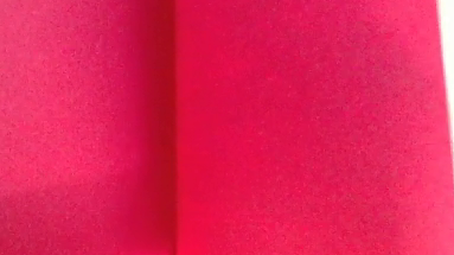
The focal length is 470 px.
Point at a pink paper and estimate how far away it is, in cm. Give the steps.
Position in the image: (317, 240)
Edge pixels: (178, 192), (453, 186)
Size in pixels = sqrt((453 - 178)^2 + (192 - 186)^2) = 275 px
True size ≈ 5.6 cm
Depth = focal length * true size / size in pixels = 470 * 5.6 / 275 = 9.6 cm
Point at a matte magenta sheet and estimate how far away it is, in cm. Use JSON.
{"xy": [26, 108], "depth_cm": 6.4}
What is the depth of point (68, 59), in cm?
6.6
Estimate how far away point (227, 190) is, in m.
0.09
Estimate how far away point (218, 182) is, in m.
0.09
